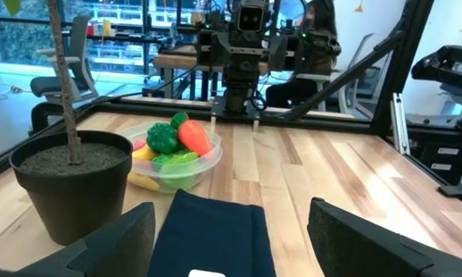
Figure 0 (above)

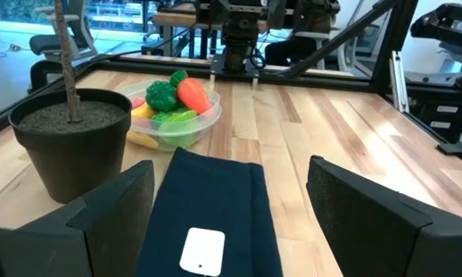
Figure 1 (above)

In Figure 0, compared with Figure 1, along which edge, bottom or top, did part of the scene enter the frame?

top

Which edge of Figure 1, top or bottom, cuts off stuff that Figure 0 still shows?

top

